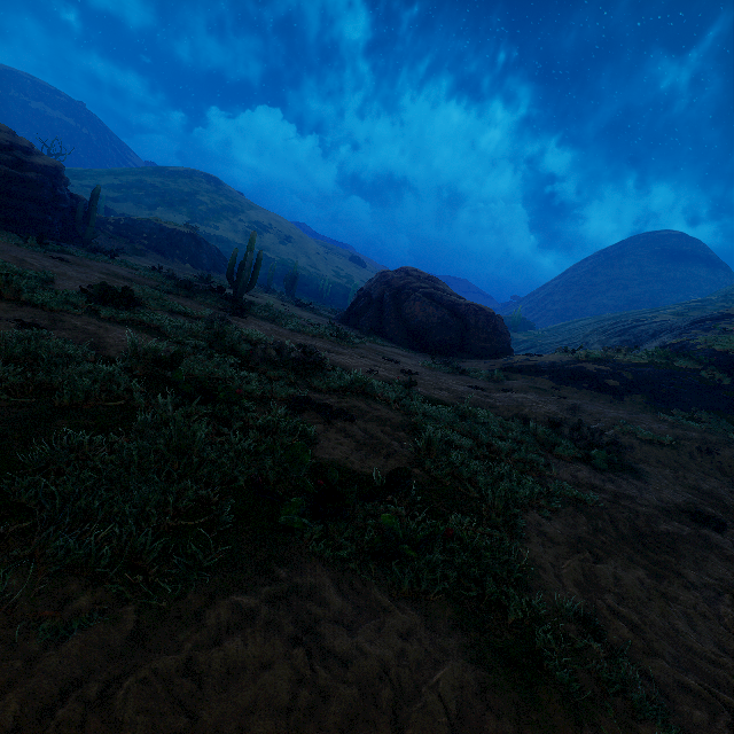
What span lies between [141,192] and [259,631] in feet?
261

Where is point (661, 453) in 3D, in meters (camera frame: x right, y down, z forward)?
(6.74, 1.98, 8.41)

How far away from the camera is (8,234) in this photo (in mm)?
14719

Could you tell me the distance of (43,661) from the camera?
1355mm

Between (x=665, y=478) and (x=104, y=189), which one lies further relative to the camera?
(x=104, y=189)

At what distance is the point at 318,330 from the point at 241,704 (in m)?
12.3

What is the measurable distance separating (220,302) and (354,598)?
13115 mm

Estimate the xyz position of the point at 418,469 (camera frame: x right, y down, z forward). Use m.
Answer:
(0.57, 1.15, 4.12)

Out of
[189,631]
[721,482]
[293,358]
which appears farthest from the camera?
[721,482]

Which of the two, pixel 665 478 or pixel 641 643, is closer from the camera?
pixel 641 643

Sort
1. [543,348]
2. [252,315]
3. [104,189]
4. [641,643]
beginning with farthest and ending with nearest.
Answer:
[104,189] > [543,348] > [252,315] > [641,643]

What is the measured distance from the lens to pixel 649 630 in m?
2.61

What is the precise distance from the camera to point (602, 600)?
9.20 feet

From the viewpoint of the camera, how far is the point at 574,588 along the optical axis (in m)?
2.80

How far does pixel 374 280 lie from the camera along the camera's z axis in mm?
24344

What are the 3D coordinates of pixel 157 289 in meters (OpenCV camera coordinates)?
(-7.00, -2.59, 12.27)

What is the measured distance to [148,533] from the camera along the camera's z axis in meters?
1.92

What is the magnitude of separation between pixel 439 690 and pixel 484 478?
271 cm

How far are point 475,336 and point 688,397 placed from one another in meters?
8.69

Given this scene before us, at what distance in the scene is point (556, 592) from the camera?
2709mm

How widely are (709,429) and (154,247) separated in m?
35.9

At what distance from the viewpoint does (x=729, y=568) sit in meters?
4.09

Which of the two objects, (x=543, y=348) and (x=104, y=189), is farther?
(x=104, y=189)
